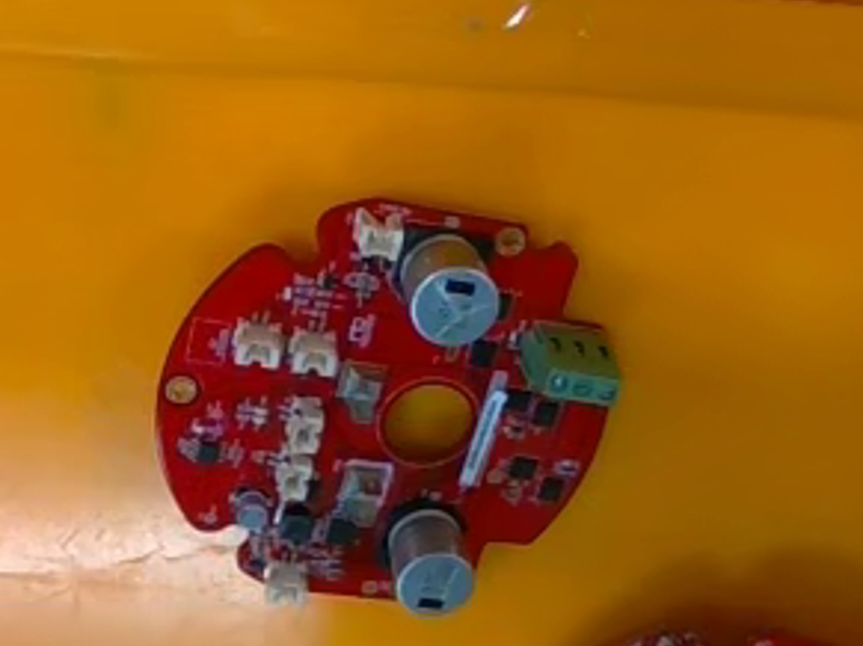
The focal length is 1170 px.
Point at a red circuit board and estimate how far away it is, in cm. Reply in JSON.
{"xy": [220, 437], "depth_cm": 23.2}
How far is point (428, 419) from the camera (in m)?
0.240
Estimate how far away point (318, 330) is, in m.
0.224
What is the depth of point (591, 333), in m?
0.232
